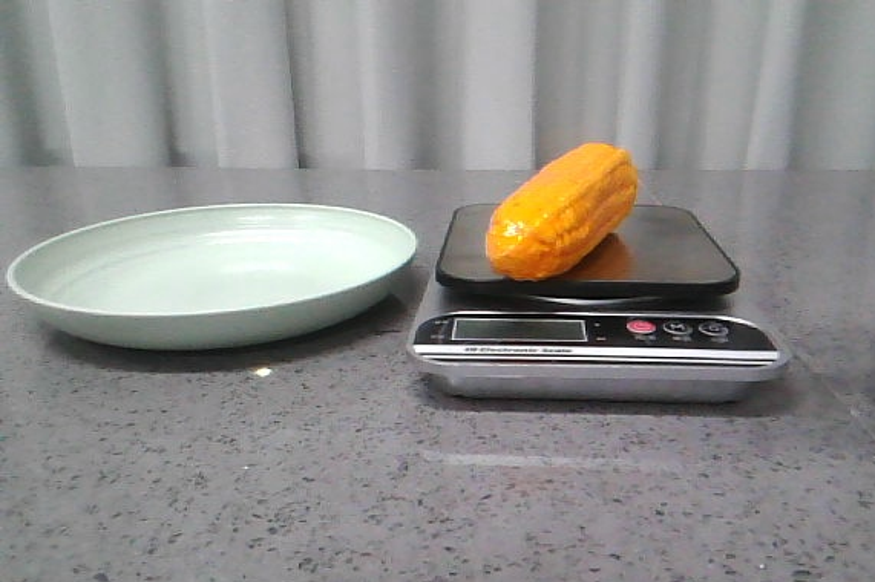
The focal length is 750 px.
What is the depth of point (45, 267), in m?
0.391
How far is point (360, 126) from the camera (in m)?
0.786
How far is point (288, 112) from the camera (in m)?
0.760
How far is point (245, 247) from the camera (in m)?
0.477
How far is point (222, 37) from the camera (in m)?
0.712
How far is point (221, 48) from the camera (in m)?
0.718
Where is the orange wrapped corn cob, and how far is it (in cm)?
(561, 209), 31.0 cm
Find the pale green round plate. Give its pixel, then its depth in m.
(126, 281), 0.425 m
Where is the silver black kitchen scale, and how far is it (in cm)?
(589, 291), 32.3 cm
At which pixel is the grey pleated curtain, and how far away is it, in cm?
(88, 86), 73.4 cm
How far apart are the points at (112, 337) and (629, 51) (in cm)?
58.2
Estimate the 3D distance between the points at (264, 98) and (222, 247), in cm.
33.0
